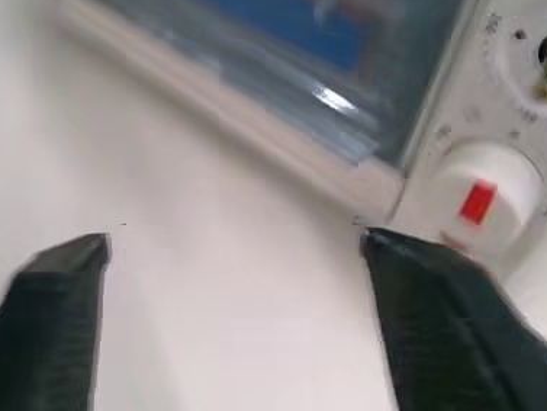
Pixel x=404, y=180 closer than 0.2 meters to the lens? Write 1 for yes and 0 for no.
0
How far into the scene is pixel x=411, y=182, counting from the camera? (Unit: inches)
roughly 9.5 inches
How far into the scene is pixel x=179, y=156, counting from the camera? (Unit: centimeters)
roughly 31.4 centimeters
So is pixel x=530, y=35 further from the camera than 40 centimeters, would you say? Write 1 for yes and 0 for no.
0
